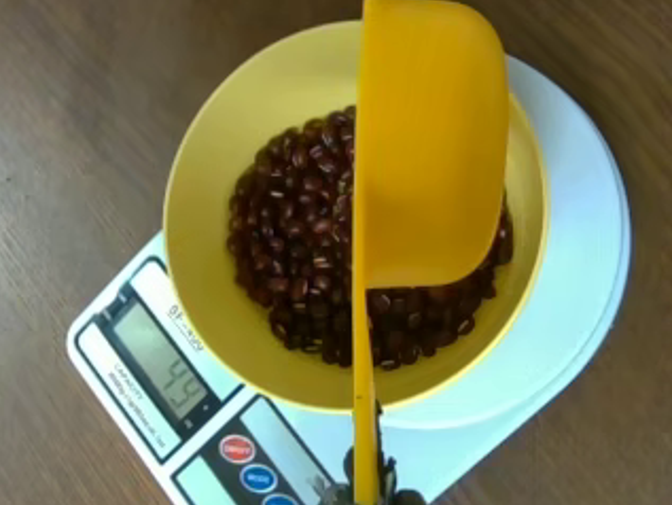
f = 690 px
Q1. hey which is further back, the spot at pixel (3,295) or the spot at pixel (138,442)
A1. the spot at pixel (3,295)

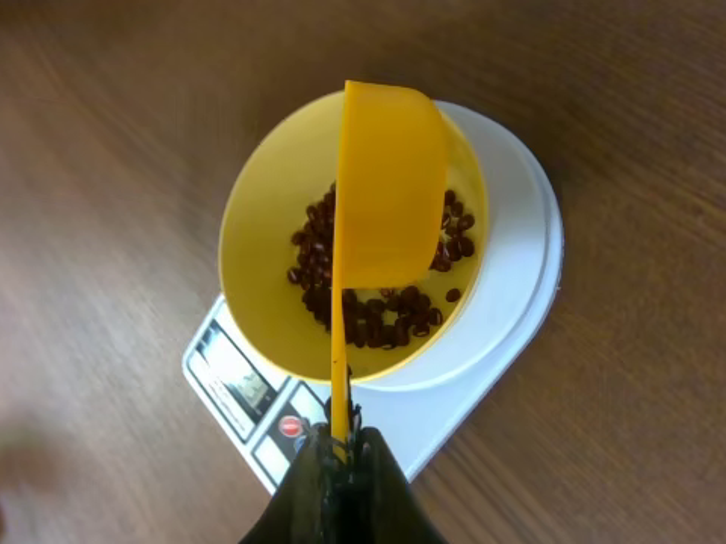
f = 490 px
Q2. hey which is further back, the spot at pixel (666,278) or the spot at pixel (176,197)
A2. the spot at pixel (176,197)

